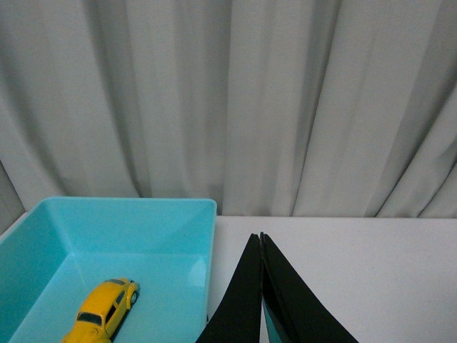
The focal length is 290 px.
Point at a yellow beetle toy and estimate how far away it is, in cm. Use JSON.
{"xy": [100, 314], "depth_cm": 31.0}
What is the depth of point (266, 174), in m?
0.47
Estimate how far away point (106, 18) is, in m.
0.36
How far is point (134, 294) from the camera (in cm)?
36.8
